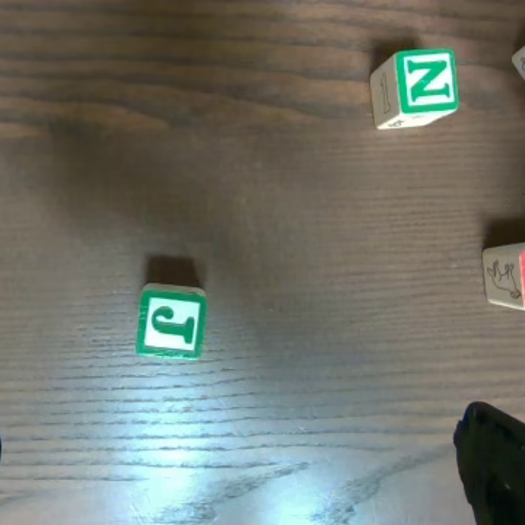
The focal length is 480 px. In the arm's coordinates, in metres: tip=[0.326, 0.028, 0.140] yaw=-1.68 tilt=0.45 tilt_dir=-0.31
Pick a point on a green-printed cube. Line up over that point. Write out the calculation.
Green-printed cube: pixel (172, 305)
Where the gripper would land: (196, 334)
Error right in the picture ≈ -0.010 m
Error up in the picture ≈ 0.013 m
Picture right, in the arm's axes = (cos(yaw), sin(yaw)) = (cos(-1.68), sin(-1.68)) = (-0.109, -0.994)
Picture up, in the arm's axes = (-sin(yaw), cos(yaw)) = (0.994, -0.109)
Move = error right * picture right + error up * picture up = -0.010 * (-0.109, -0.994) + 0.013 * (0.994, -0.109) = (0.014, 0.009) m
Goal = tip + move = (0.326, 0.028) + (0.014, 0.009) = (0.340, 0.037) m
Distance to move = sqrt(0.014^2 + 0.009^2) = 0.017 m
Already lined up (within 0.02 m)? 0.017 < 0.02, so yes
